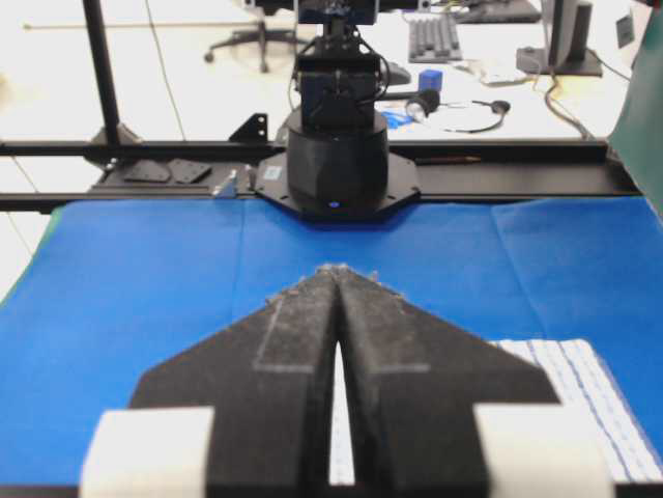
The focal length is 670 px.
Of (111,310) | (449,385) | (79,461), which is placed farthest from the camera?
(111,310)

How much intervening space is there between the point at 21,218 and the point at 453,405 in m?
0.84

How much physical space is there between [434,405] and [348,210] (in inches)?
27.04

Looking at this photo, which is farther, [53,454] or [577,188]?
[577,188]

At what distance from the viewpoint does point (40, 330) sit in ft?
2.00

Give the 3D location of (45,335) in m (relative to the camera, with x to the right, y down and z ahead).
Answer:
(-0.252, 0.069, 0.602)

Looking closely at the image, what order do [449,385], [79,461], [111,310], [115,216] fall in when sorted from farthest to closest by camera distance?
[115,216], [111,310], [79,461], [449,385]

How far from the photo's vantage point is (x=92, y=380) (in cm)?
55.1

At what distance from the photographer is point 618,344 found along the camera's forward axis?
589 millimetres

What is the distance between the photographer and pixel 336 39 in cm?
67.9

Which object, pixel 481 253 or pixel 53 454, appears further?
pixel 481 253

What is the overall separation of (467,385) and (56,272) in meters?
0.68

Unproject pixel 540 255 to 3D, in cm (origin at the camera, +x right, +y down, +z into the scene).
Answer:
(22.6, -0.3, 71.5)

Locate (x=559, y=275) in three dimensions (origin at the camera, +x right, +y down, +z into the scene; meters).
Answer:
(0.235, 0.017, 0.682)

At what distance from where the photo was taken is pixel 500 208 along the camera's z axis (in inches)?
31.87

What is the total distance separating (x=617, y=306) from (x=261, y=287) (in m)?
0.34

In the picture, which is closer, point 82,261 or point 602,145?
point 82,261

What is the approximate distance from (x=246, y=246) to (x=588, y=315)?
35.5 cm

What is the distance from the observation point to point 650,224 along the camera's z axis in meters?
0.77

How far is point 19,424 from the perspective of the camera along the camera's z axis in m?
0.51

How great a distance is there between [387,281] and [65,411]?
31.9cm

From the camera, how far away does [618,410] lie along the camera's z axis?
1.712 ft

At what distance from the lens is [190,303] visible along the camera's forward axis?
0.64 metres
